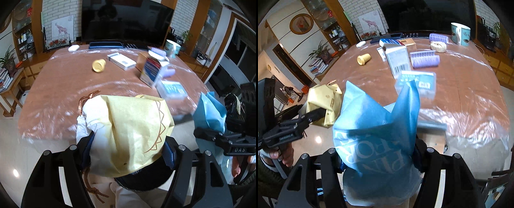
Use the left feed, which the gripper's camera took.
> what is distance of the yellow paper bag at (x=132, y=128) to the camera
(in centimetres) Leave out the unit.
8.4
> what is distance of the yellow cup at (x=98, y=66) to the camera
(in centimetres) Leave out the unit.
25.5
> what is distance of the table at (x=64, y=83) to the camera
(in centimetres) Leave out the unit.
22.6
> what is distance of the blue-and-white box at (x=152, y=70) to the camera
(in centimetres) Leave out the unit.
23.0
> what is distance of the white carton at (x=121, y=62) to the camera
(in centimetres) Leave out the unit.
29.6
